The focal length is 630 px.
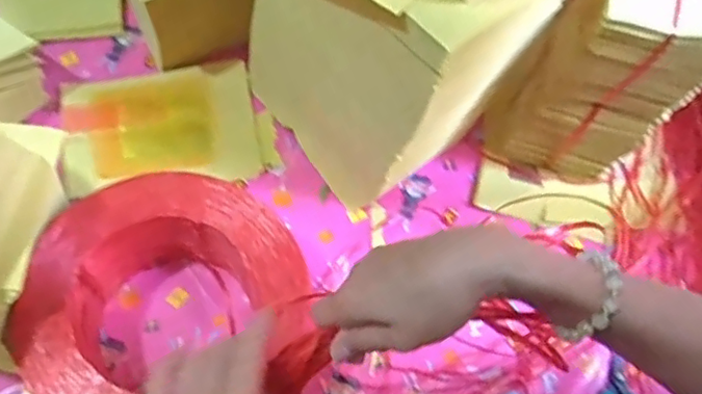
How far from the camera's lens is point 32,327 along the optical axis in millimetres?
539

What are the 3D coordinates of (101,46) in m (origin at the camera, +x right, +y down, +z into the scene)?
(-0.327, -0.198, 0.803)

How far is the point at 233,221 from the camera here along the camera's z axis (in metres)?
0.60

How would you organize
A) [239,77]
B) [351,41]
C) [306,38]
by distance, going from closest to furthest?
1. [351,41]
2. [306,38]
3. [239,77]

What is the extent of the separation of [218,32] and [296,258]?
324 mm

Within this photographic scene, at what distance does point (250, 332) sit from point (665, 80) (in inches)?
17.88

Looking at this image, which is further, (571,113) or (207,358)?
(571,113)

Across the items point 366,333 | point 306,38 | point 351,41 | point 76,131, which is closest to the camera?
point 366,333

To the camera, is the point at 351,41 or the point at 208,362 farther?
the point at 351,41

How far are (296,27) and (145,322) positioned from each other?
35.1 centimetres

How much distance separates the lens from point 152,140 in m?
0.75

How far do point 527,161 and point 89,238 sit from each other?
0.51 meters

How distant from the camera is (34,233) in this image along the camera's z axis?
0.55 m

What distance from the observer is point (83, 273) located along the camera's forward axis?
1.865 feet

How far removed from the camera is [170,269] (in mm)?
682

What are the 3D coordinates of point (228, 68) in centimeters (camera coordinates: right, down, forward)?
(-15.9, -16.6, 80.7)

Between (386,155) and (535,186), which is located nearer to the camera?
(386,155)

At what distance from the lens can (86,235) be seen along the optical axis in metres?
0.57

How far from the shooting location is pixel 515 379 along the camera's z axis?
67.0 cm

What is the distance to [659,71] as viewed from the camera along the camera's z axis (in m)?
0.61

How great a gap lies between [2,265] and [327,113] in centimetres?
36.2

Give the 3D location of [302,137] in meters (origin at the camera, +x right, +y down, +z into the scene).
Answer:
(-0.060, -0.071, 0.762)

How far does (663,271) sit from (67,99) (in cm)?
72.4
